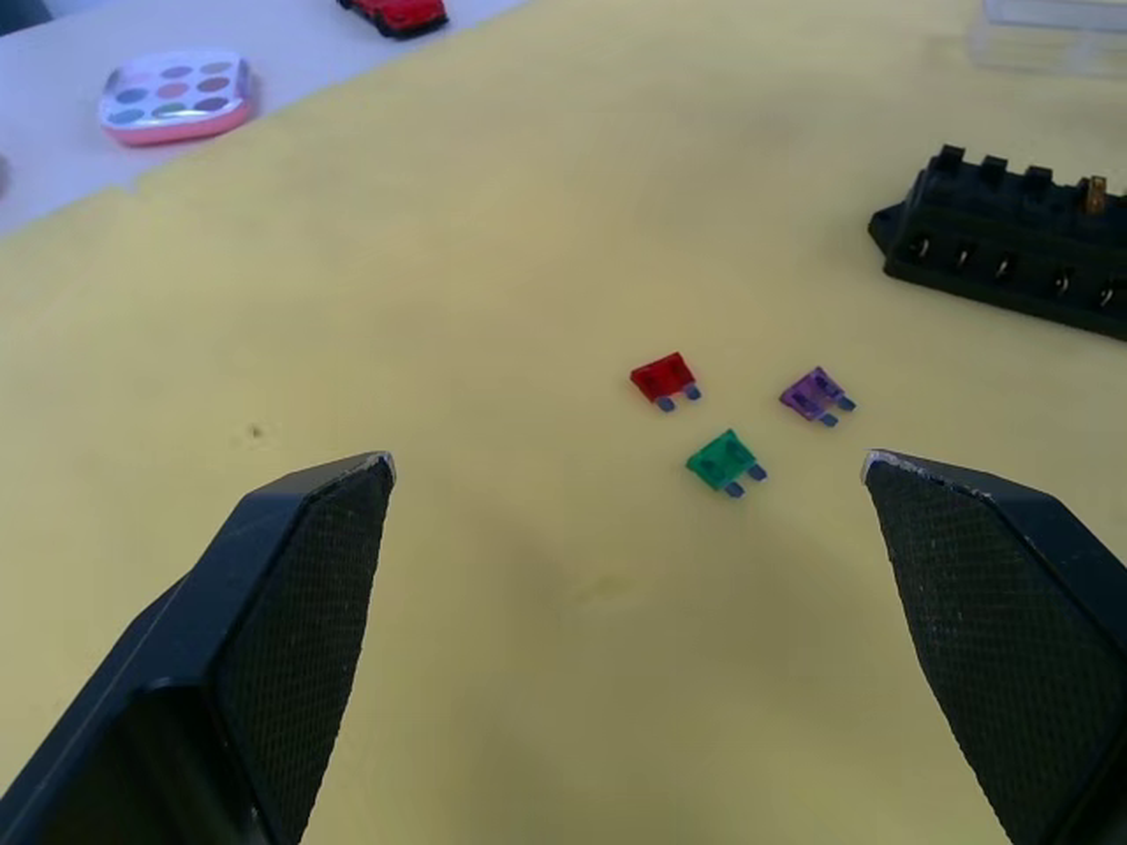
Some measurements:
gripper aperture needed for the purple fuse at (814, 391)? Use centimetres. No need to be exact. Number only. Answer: 2
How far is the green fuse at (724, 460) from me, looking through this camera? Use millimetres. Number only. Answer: 210
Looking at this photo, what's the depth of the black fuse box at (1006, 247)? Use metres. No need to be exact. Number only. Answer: 0.24
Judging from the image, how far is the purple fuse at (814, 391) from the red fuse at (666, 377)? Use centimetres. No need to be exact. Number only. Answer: 5
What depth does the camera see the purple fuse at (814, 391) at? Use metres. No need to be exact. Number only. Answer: 0.23
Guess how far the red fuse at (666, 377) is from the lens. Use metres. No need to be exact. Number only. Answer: 0.23
